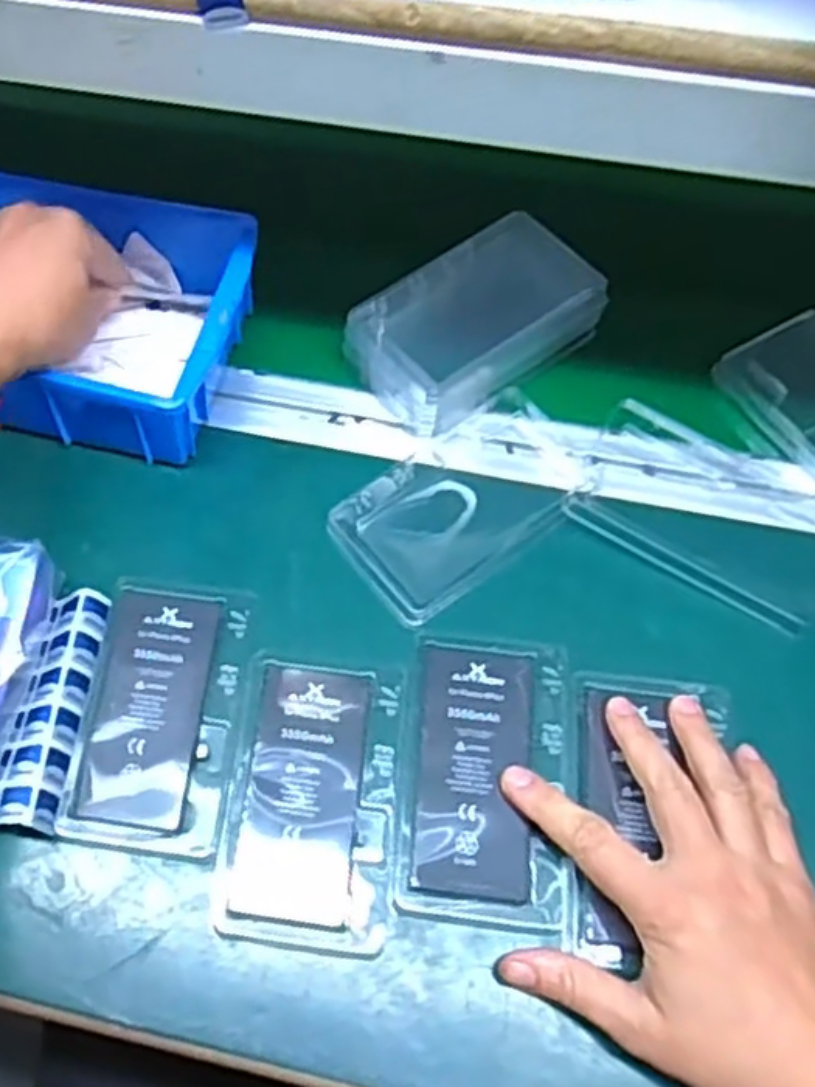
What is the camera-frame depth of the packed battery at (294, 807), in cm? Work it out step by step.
Edge pixels: (329, 666), (295, 949)
Real span parallel to the image plane ≈ 12.8 cm
Span in pixels = √((329 - 295)² + (949 - 666)²) = 285 px
Focal length ≈ 970 px
Distance from the camera = focal length · real span / span in pixels = 970 · 12.8 / 285 = 43.6 cm
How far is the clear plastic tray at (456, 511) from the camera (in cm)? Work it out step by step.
Edge pixels: (356, 570), (552, 422)
Real span parallel to the image plane ≈ 12.8 cm
Span in pixels = √((552 - 356)² + (570 - 422)²) = 246 px
Distance from the camera = focal length · real span / span in pixels = 970 · 12.8 / 246 = 50.5 cm
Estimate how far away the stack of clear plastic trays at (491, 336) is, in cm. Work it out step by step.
Edge pixels: (371, 393), (578, 254)
Real span parallel to the image plane ≈ 13.8 cm
Span in pixels = √((578 - 371)² + (393 - 254)²) = 249 px
Distance from the camera = focal length · real span / span in pixels = 970 · 13.8 / 249 = 53.8 cm
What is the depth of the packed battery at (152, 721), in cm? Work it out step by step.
Edge pixels: (172, 587), (130, 851)
Real span parallel to the image plane ≈ 12.6 cm
Span in pixels = √((172 - 130)² + (851 - 587)²) = 267 px
Distance from the camera = focal length · real span / span in pixels = 970 · 12.6 / 267 = 45.8 cm
